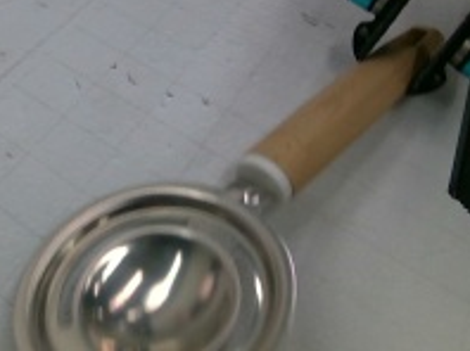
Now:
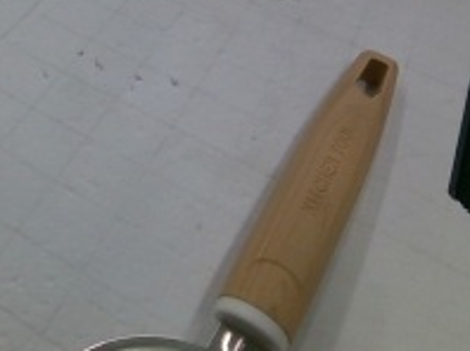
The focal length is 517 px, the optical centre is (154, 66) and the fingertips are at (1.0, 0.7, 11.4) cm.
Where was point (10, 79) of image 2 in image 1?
[44, 87]
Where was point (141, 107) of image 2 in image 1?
[171, 124]
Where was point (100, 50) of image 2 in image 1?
[133, 65]
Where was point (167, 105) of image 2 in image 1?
[197, 123]
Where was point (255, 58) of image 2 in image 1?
[287, 82]
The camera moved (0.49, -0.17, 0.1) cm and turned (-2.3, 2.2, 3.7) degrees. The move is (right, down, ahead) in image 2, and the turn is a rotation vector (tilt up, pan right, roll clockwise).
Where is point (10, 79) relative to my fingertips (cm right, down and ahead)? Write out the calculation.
Match in image 1: (44, 87)
Lens distortion: small
Corrected for the turn = (44, 87) rotated by (2.3, -2.2, -3.7) degrees = (24, 74)
Parallax in x = 24 - 10 = 14 px
Pixels from centre = 24 - 154 = -130 px
Depth = (focal length * move right - pixels from centre * move ahead) / parallax = (517 * 0.49 - (-130) * 0.1) / 14 = (253.33 - (-13)) / 14 = 266.33 / 14 = 19.0 cm
Right of the camera = (x - centre x) * depth / focal length = (10 - 154) * 19.0 / 517 = -5.3 cm
Down from the camera = (y - centre y) * depth / focal length = (79 - 66) * 19.0 / 517 = 0.5 cm
Offset = (right, down, depth) - fingertips = (-5.3, 0.5, 19.0) - (1.0, 0.7, 11.4) = (-6.3, -0.2, 7.6) cm
Is that point where the fingertips would close? no
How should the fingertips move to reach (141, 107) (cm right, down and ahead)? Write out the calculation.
Match in image 1: (171, 124)
Lens distortion: small
Corrected for the turn = (171, 124) rotated by (2.3, -2.2, -3.7) degrees = (154, 102)
Parallax in x = 154 - 141 = 13 px
Pixels from centre = 154 - 154 = 0 px
Depth = (focal length * move right - pixels from centre * move ahead) / parallax = (517 * 0.49 - 0 * 0.1) / 13 = (253.33 - 0) / 13 = 253.33 / 13 = 19.5 cm
Right of the camera = (x - centre x) * depth / focal length = (141 - 154) * 19.5 / 517 = -0.5 cm
Down from the camera = (y - centre y) * depth / focal length = (107 - 66) * 19.5 / 517 = 1.5 cm
Offset = (right, down, depth) - fingertips = (-0.5, 1.5, 19.5) - (1.0, 0.7, 11.4) = (-1.5, 0.8, 8.1) cm
Is that point where the fingertips would close? no
